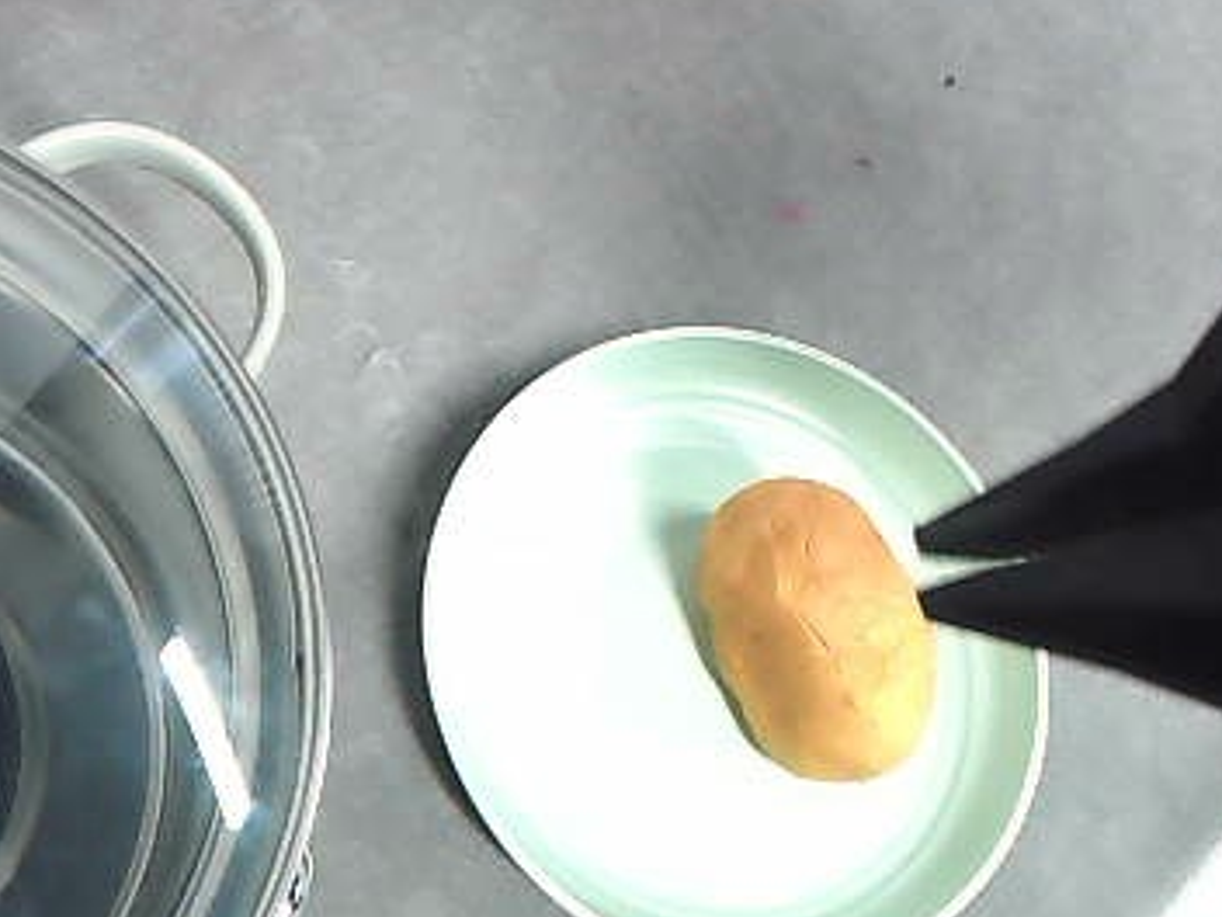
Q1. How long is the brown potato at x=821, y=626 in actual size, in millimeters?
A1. 93

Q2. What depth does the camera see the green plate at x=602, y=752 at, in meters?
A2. 0.481

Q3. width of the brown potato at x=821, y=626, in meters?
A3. 0.061

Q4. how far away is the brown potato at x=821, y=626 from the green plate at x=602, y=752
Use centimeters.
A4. 7.7

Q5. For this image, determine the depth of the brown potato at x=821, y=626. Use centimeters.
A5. 45.2

